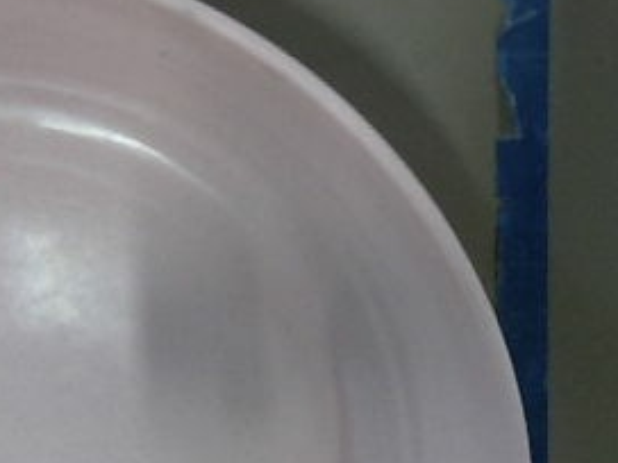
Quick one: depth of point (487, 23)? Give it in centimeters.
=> I'd say 19.5 centimeters.
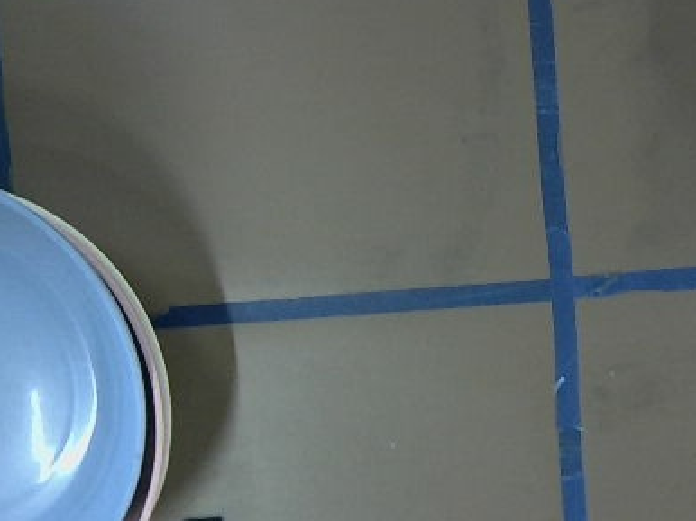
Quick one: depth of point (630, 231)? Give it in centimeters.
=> I'd say 35.2 centimeters.
